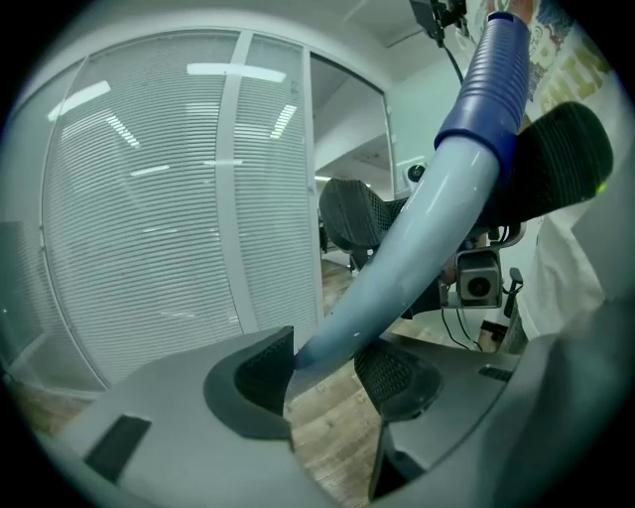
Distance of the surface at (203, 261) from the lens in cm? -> 59.8
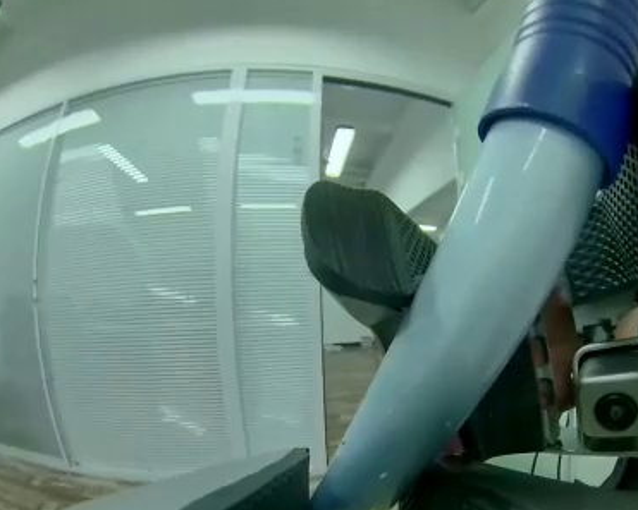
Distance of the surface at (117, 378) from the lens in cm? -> 115.6
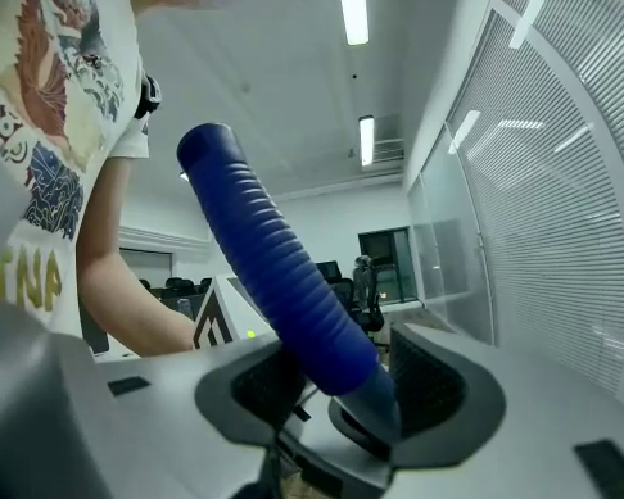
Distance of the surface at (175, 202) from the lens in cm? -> 409.9
